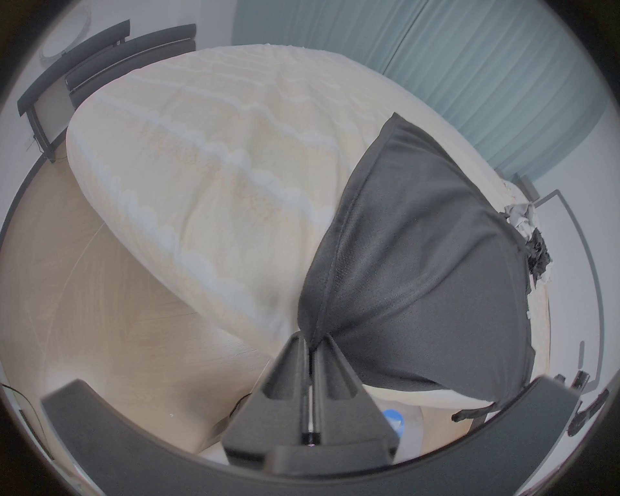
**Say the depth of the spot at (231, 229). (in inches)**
3.8 in

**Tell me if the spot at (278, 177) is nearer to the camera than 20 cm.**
yes

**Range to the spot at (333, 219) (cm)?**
12.0 cm

